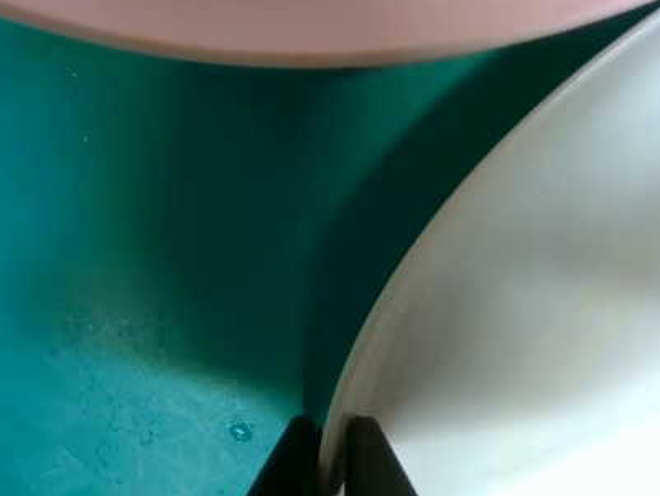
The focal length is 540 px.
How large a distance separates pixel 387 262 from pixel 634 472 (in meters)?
0.072

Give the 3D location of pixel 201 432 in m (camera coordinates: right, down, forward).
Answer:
(-0.024, 0.035, 0.100)

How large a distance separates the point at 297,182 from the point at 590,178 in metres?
0.046

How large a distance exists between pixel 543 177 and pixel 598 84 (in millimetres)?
15

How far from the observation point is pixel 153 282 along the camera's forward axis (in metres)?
0.088

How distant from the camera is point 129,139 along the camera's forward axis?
7.9 cm

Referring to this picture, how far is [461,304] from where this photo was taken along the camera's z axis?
91mm

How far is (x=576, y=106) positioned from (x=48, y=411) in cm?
10.3

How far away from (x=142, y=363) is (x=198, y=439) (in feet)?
0.063

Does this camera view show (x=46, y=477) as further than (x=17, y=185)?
Yes

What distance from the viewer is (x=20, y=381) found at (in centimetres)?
9.4

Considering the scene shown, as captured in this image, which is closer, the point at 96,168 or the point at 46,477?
the point at 96,168

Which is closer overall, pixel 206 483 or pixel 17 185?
pixel 17 185

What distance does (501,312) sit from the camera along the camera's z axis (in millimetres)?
92

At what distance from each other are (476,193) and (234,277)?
0.135ft

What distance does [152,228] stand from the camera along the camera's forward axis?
0.084 m

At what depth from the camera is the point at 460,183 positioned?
0.084 m

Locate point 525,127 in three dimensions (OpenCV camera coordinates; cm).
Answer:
(3.0, -1.8, 8.0)

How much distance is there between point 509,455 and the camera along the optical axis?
0.105 meters

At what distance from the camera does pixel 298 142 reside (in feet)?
0.264

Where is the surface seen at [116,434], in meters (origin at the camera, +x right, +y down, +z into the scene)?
(-0.040, 0.035, 0.099)
